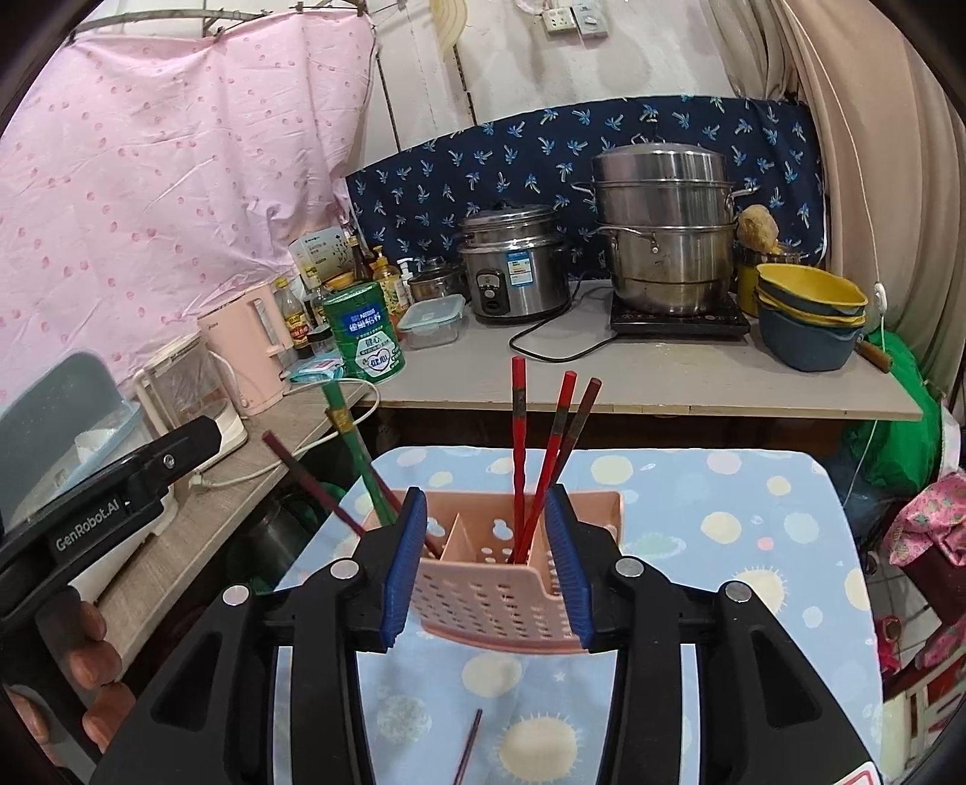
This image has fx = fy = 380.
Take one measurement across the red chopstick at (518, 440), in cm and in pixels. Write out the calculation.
Physical size ≈ 12.4 cm
Edge pixels: (518, 355), (520, 531)
Size in the image = √((520 − 518)² + (531 − 355)²) = 176 px
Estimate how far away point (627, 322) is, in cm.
65.6
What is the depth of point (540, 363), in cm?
67.0
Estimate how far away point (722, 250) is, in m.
0.549
